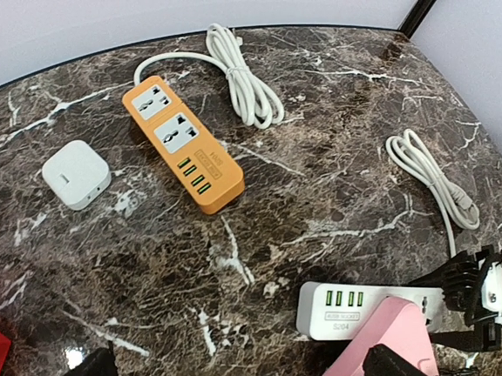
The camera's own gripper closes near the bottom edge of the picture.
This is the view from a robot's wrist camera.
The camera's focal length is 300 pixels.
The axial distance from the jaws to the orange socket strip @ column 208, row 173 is 7.6in.
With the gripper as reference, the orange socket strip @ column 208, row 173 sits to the left.
